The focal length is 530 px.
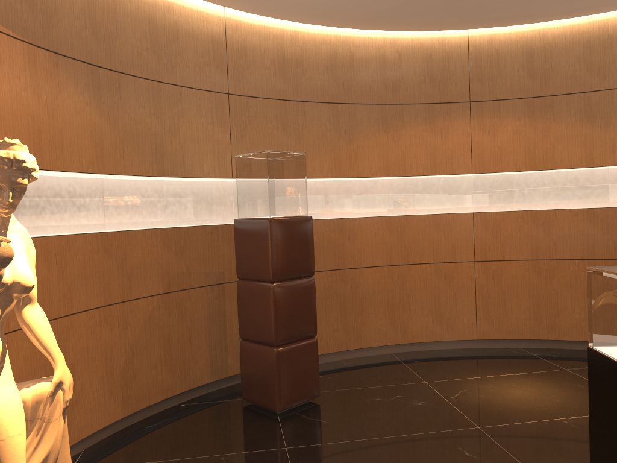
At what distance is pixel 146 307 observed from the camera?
4059 millimetres

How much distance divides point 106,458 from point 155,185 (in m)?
1.95

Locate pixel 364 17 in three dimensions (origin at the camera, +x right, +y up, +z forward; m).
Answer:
(0.52, 1.99, 4.96)

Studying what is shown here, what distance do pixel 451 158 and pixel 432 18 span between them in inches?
54.5

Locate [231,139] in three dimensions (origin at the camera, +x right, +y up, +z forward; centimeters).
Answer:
(-68, 82, 475)

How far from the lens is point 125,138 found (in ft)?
12.8

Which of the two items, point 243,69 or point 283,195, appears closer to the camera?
point 283,195

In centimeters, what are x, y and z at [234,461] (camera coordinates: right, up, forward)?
(-46, -143, 332)

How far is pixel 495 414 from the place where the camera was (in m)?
3.89

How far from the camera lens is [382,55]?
215 inches

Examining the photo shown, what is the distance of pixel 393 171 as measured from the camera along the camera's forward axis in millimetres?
5529

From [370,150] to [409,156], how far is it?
1.39ft

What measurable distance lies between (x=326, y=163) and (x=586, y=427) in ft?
10.3

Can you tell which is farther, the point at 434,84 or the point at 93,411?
the point at 434,84

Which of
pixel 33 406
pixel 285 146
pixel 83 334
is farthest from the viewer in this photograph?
pixel 285 146

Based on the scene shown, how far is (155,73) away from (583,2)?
3.83m

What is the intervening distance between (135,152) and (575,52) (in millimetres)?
4331

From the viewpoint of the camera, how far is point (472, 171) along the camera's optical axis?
5.59 metres

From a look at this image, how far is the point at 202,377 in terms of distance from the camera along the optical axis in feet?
14.8

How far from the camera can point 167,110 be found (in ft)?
14.0

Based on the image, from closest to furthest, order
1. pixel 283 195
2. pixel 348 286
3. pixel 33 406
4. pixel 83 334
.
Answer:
1. pixel 33 406
2. pixel 83 334
3. pixel 283 195
4. pixel 348 286

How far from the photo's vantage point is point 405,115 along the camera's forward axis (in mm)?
5529

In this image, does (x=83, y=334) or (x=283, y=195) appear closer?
(x=83, y=334)
